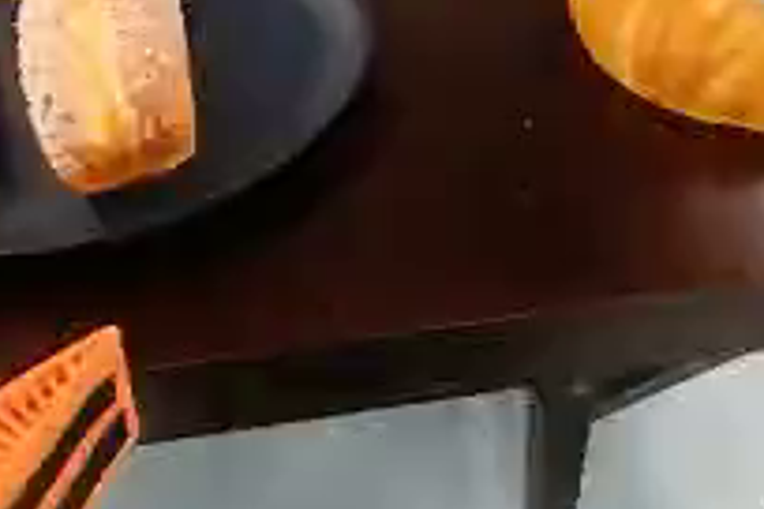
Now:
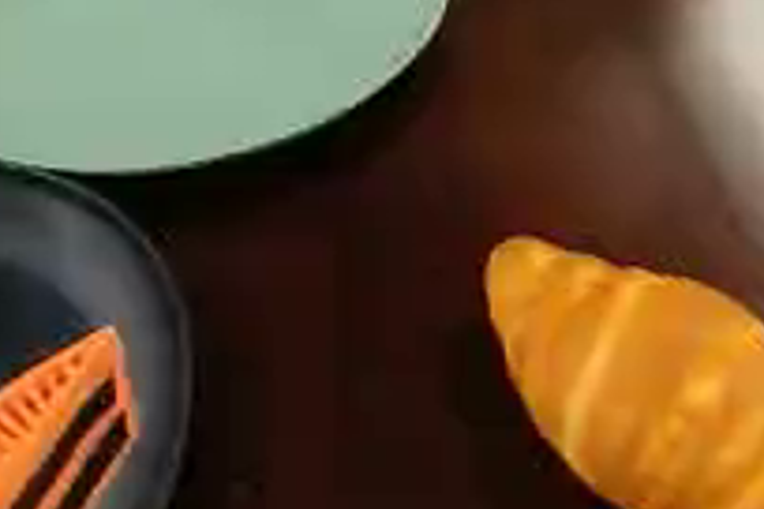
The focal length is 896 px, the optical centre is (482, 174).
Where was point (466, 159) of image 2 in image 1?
out of view
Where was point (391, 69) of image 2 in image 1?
out of view
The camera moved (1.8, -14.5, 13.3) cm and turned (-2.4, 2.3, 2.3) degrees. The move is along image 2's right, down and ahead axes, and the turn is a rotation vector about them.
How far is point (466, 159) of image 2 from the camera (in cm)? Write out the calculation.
Same point in image 1: out of view, so can't triangulate
Depth by eye ≈ 36.7 cm
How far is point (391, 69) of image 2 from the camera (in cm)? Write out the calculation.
Same point in image 1: out of view, so can't triangulate
Depth by eye ≈ 37.7 cm
